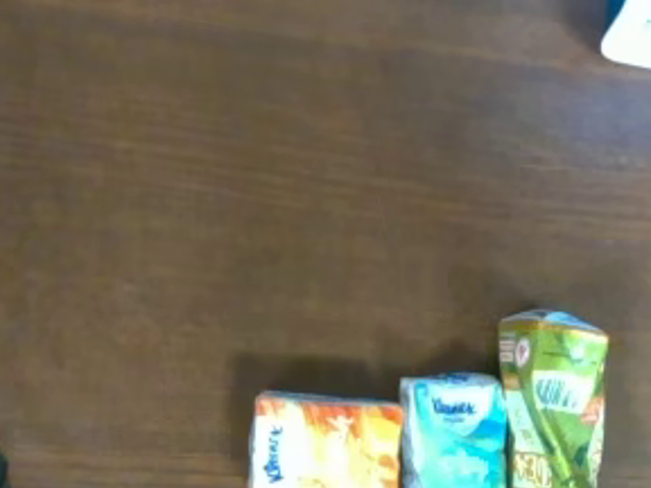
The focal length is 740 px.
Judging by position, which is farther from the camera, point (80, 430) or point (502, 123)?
point (502, 123)

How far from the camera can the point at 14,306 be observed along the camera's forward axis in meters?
0.407

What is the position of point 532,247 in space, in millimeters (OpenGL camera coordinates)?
(121, -2, -422)

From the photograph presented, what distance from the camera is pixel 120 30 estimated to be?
0.439 m

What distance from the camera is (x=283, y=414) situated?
14.65 inches

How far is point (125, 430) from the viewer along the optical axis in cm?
39.7

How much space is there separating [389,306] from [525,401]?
9.1 cm

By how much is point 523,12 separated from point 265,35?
162 millimetres

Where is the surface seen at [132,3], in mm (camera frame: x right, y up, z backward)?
(-115, 144, -442)

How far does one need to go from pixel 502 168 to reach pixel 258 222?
0.147m

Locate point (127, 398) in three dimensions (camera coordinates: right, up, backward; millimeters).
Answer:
(-104, -81, -400)

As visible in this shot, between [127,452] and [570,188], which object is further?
[570,188]

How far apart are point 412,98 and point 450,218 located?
77 mm

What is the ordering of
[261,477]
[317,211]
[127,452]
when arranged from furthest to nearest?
[317,211] > [127,452] > [261,477]

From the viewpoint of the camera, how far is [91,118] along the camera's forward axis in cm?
42.8

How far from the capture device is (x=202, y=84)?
0.434 meters

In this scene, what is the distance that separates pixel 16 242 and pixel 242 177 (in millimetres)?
128

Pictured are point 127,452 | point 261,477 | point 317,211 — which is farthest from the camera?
point 317,211

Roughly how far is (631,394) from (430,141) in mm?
186

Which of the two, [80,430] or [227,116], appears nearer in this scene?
[80,430]

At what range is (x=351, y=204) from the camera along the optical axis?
423 millimetres

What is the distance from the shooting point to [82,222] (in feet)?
1.368

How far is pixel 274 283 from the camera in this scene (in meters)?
0.414
